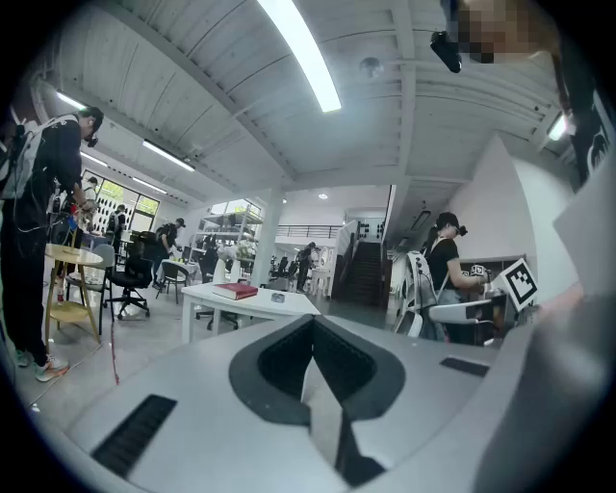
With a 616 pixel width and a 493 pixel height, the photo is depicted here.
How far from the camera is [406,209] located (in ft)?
10.799

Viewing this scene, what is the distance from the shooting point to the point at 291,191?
305.1cm

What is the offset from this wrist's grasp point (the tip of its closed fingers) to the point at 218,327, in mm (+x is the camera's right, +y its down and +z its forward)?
(-846, 700, 984)

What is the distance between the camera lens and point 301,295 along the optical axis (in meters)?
1.316

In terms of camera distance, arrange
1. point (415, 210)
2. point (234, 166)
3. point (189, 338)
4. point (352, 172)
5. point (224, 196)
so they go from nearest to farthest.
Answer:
1. point (189, 338)
2. point (352, 172)
3. point (234, 166)
4. point (415, 210)
5. point (224, 196)

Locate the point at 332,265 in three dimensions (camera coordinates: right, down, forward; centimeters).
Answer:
(63.6, 56.4, 405.0)

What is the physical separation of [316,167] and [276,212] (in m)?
1.197

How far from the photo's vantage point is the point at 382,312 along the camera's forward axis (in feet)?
9.697

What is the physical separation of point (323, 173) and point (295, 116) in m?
1.202

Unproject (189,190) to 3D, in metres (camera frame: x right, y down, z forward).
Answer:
(-3.782, -1.732, 3.625)

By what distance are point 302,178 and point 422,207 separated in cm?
295.6

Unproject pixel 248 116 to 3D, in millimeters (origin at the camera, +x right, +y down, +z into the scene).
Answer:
(-855, -1811, 1545)

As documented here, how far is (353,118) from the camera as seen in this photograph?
1.467m

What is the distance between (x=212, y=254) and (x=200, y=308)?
38.26 inches

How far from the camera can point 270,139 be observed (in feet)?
6.499

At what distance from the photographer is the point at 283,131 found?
5.974ft

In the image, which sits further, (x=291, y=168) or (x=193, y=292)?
(x=291, y=168)

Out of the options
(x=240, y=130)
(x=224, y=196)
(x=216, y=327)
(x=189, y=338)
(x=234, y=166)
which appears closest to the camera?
(x=189, y=338)

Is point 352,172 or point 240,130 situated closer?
point 240,130

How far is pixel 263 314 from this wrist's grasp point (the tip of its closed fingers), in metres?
0.750

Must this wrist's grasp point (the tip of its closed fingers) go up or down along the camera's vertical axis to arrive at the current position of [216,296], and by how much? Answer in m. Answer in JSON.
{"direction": "down", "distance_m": 0.227}

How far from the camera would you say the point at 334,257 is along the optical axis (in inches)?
159.44

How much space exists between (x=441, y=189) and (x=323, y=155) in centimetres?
240.1

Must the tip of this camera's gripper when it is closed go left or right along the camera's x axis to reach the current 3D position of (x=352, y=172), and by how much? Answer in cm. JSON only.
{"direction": "right", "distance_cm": 75.7}

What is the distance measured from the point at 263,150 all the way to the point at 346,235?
383.3cm

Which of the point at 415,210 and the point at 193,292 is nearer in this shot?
the point at 193,292

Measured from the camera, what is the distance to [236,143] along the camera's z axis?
82.16 inches
